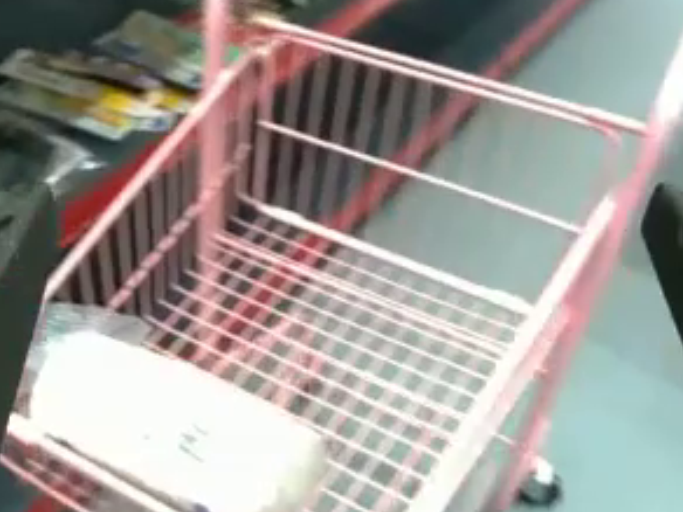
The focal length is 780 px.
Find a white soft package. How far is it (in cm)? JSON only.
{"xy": [141, 412], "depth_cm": 47.2}
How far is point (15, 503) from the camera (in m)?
1.127
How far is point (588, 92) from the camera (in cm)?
199.7
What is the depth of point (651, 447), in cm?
133.5
